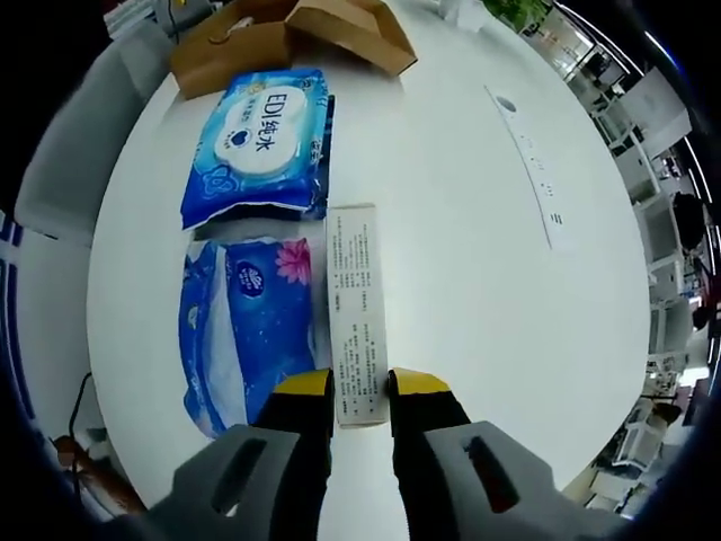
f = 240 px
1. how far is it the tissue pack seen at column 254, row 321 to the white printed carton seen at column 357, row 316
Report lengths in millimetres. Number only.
55
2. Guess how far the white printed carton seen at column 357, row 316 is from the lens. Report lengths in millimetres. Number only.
118
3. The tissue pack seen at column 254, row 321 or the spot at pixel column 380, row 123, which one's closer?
tissue pack seen at column 254, row 321
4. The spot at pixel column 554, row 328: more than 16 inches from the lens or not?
No
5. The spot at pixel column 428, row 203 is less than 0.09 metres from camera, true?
No
